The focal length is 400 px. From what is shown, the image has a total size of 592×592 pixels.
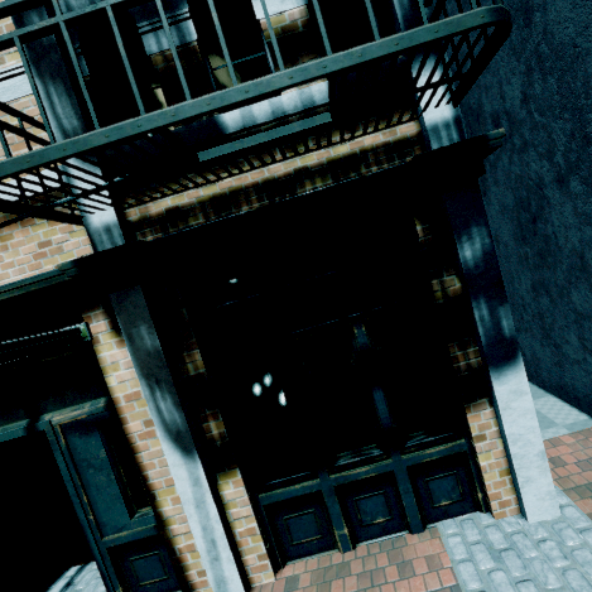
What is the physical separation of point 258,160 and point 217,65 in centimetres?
97

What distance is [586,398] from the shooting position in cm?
515

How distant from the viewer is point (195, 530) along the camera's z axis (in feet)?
12.3

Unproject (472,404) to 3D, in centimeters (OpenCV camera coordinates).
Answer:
(165, 101, 356)

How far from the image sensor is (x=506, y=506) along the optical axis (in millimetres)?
3583

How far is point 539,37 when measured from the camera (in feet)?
14.0

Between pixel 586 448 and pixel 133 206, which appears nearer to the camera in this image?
pixel 133 206

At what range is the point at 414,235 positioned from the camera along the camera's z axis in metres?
3.65

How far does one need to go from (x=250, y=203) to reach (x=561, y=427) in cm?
502

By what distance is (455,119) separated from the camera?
10.8ft

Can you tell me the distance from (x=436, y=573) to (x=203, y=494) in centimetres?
216

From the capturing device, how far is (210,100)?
2.25m

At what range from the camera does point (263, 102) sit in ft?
11.5

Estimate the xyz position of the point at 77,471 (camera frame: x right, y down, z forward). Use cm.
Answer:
(-215, 176, 416)

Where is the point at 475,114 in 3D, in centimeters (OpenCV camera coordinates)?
(288, -288, 633)

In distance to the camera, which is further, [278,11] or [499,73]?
[499,73]

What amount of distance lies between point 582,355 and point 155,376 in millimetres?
5185

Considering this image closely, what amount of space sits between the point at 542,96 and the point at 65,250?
5.26m

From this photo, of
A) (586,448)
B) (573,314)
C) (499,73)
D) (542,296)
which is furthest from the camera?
(542,296)

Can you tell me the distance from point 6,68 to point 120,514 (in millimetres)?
4212

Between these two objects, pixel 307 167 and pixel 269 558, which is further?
pixel 269 558

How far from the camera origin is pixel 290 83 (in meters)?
2.20

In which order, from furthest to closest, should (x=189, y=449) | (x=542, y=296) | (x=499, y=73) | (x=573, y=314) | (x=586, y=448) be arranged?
(x=542, y=296), (x=499, y=73), (x=573, y=314), (x=586, y=448), (x=189, y=449)
